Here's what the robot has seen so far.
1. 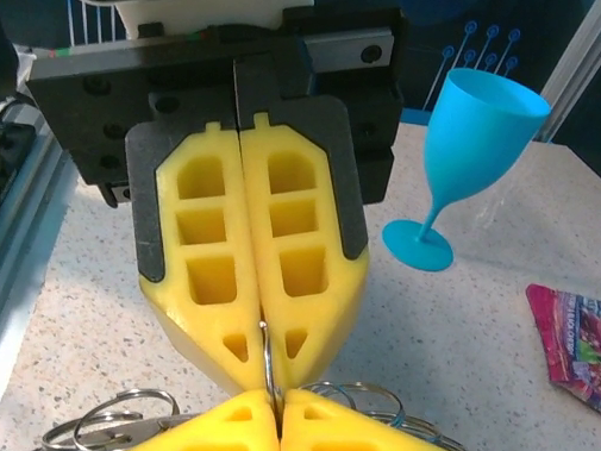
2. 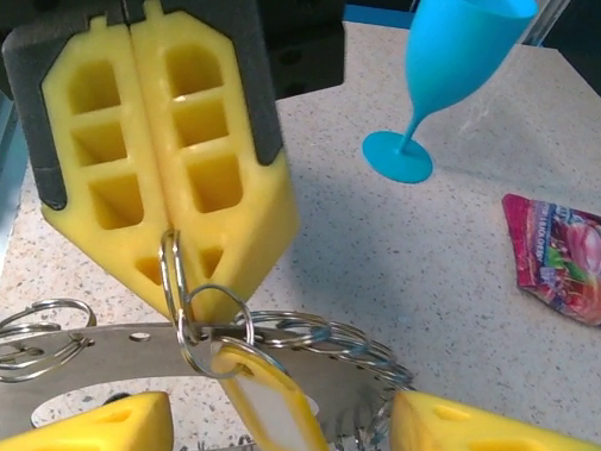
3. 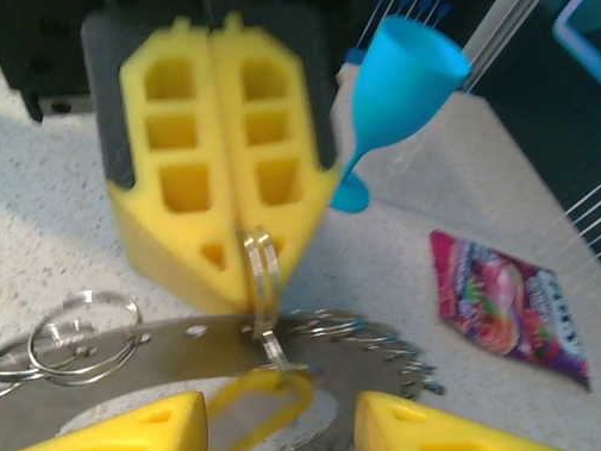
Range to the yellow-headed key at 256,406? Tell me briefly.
It's roughly 115 millimetres from the lens.
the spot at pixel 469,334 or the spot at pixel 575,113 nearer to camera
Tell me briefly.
the spot at pixel 469,334
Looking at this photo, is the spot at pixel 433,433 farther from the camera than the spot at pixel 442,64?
No
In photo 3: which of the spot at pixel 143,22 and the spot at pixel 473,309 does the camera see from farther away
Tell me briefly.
The farther one is the spot at pixel 473,309.
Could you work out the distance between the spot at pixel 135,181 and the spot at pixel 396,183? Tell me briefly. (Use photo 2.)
Around 381 millimetres.
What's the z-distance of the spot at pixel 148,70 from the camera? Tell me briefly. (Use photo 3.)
The camera is 96 millimetres from the spot at pixel 148,70.
